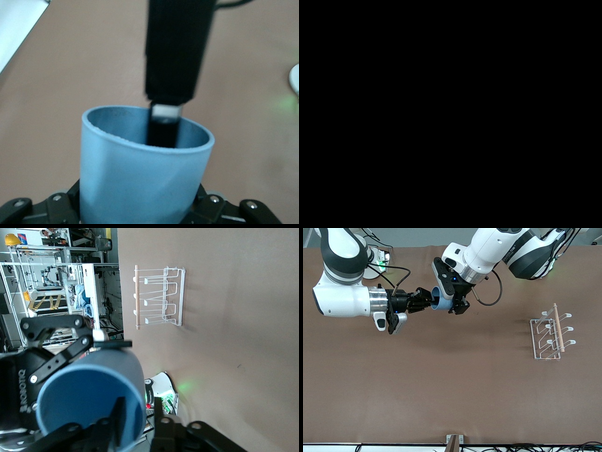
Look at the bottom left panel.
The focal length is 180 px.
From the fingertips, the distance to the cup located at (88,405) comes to 50 mm.
